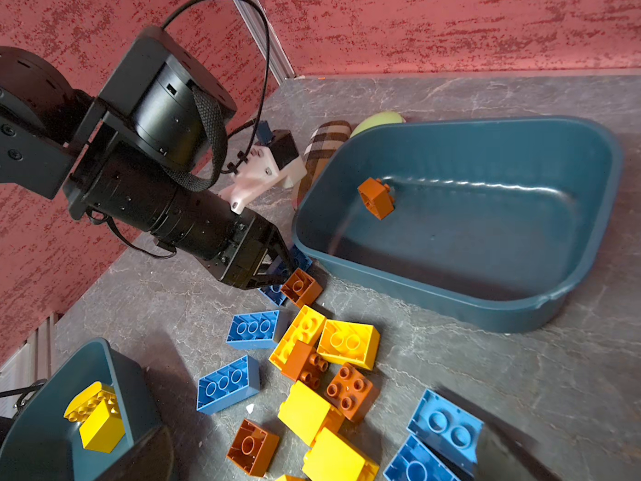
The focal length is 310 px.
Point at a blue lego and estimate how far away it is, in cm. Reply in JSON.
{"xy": [444, 426], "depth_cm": 21.2}
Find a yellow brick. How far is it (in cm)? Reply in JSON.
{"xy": [337, 466], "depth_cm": 21.3}
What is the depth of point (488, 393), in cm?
22.2
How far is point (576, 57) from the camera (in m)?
0.352
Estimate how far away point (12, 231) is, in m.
0.573
